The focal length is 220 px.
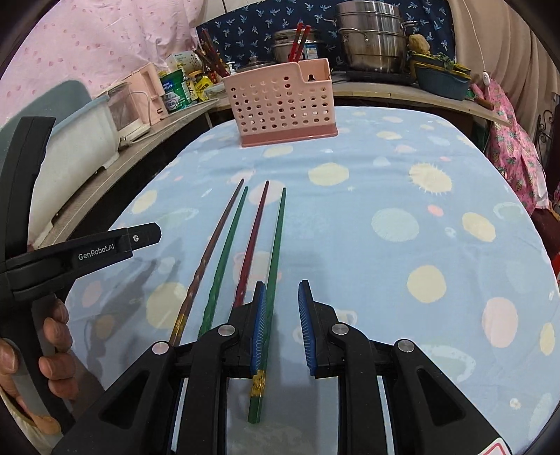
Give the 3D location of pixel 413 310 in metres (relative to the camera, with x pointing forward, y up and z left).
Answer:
(0.134, -0.056, -0.098)

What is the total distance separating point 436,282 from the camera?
14.2cm

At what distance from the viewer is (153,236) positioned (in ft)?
0.556

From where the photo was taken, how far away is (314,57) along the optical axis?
2.249 feet

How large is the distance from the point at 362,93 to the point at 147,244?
0.650 m

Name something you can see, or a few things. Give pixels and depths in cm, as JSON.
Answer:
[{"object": "pink perforated utensil holder", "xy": [284, 105], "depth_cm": 32.3}]

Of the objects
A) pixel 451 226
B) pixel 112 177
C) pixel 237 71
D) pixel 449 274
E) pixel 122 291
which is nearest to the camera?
pixel 449 274

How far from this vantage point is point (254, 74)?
284 millimetres

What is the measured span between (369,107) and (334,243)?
47.9cm

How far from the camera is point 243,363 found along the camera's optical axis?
0.064 meters

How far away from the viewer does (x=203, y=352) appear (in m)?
0.063

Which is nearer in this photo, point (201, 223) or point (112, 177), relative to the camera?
point (201, 223)

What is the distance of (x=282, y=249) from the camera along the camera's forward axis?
7.90 inches

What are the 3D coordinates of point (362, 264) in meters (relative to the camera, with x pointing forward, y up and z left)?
(0.172, -0.025, -0.068)

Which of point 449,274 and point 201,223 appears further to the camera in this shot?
point 201,223

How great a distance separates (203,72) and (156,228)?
43.90 inches

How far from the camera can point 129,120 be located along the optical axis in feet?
1.911

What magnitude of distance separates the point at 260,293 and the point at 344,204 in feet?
0.507
